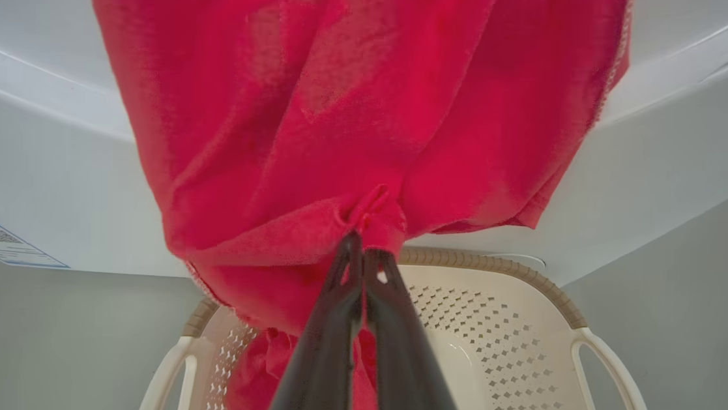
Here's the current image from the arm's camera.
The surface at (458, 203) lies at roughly 142mm from the camera.
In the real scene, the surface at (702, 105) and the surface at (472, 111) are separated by 109mm, point to point.
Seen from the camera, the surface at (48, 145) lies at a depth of 155mm.
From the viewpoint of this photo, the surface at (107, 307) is 322mm away.
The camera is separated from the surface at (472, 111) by 129mm.
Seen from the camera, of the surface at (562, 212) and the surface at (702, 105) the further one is the surface at (562, 212).
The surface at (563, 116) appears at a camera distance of 126mm.
